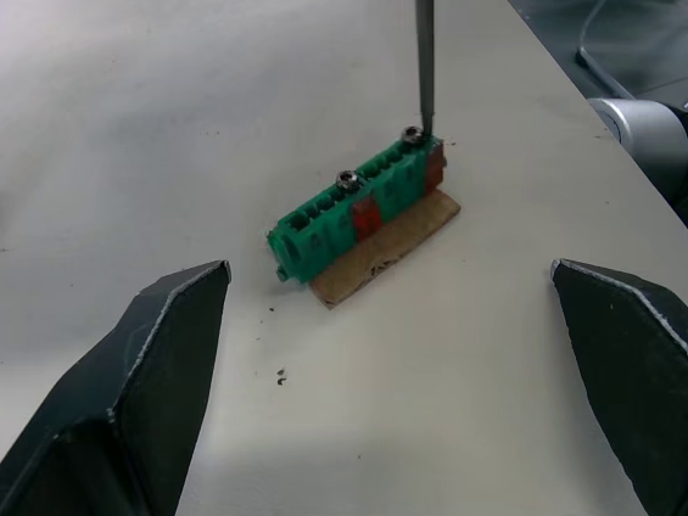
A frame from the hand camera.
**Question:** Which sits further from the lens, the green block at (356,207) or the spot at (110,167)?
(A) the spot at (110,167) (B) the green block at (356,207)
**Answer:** A

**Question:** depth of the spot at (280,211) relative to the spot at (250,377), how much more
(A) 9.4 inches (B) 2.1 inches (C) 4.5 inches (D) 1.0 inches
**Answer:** D

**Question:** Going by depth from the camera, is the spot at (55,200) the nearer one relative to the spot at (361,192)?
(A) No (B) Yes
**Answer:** A

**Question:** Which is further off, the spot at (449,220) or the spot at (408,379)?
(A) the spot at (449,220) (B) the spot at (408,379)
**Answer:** A

